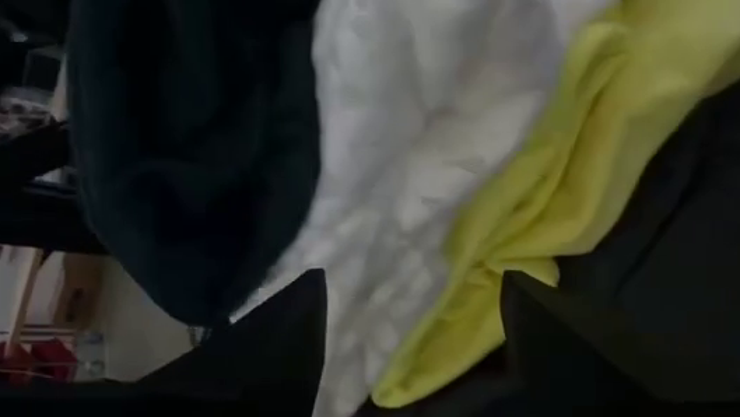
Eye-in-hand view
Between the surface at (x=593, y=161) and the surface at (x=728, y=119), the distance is five centimetres.
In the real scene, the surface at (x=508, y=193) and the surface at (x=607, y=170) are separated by four centimetres, point to point.
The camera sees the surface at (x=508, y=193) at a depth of seventeen centimetres.
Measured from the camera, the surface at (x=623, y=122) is sixteen centimetres away.
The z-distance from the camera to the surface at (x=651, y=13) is sixteen centimetres.
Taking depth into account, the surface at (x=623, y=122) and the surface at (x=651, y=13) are four centimetres apart.
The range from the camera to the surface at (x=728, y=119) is seventeen centimetres.
